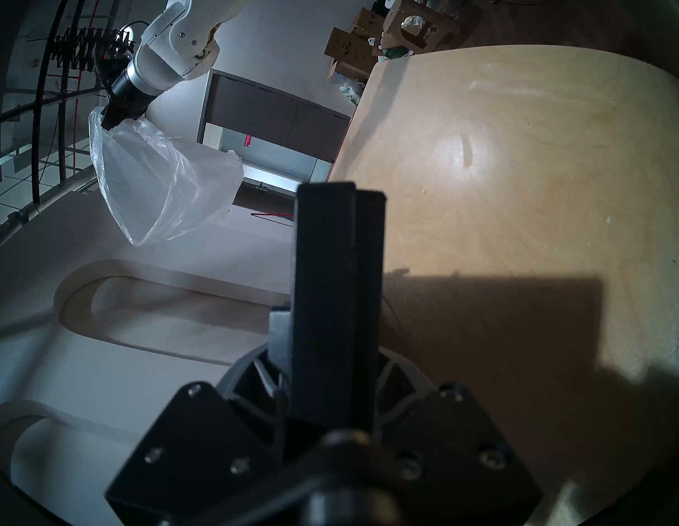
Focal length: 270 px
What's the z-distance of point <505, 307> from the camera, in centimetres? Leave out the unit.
17.6
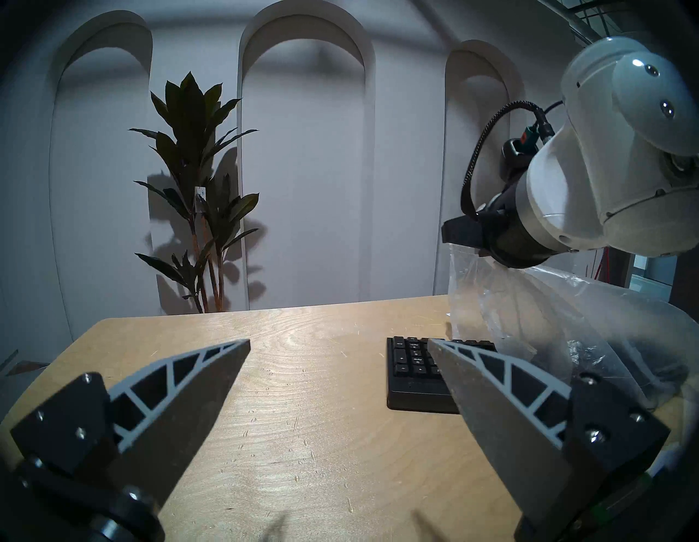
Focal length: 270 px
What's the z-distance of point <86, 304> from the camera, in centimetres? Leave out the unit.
146.8
